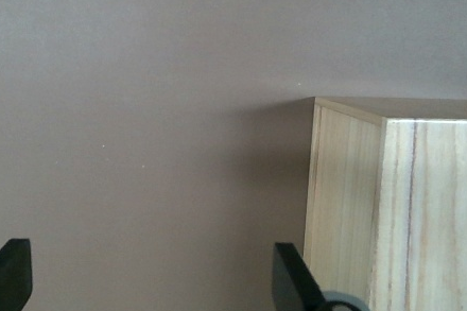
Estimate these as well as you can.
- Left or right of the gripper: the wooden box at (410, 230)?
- right
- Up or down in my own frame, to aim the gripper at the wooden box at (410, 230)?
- down
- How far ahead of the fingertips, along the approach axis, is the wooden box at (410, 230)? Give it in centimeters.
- 23.6 centimeters
